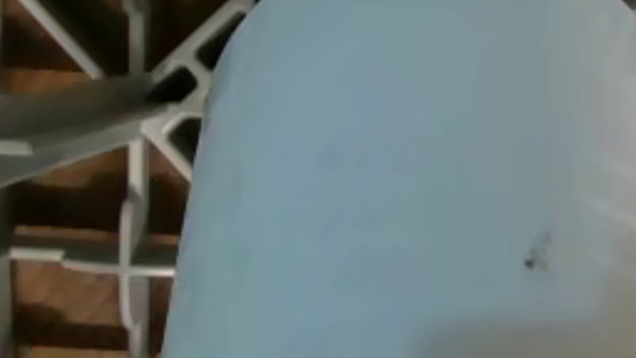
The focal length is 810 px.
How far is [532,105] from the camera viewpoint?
0.082 metres

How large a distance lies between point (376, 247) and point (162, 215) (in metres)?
0.141

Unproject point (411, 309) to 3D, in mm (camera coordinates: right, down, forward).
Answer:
(8, 11, 70)

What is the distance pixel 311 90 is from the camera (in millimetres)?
88

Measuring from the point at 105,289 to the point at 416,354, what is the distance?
166 mm

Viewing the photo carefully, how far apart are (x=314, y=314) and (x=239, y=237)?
0.57 inches

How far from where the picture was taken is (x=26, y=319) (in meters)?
0.222

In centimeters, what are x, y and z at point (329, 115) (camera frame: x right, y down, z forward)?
(0.1, -0.6, 8.4)

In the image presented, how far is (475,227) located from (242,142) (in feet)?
0.098

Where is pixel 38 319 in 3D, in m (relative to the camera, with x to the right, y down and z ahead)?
(-0.073, 0.038, 0.222)

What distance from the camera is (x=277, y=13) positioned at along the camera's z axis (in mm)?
99

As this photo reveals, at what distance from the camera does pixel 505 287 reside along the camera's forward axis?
0.070m

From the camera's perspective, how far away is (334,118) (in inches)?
3.30

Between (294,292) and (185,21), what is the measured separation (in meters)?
0.142

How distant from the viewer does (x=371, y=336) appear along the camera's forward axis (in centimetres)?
6.9

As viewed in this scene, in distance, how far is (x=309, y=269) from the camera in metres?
0.075

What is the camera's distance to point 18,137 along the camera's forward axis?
136mm

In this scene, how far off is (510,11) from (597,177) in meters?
0.022
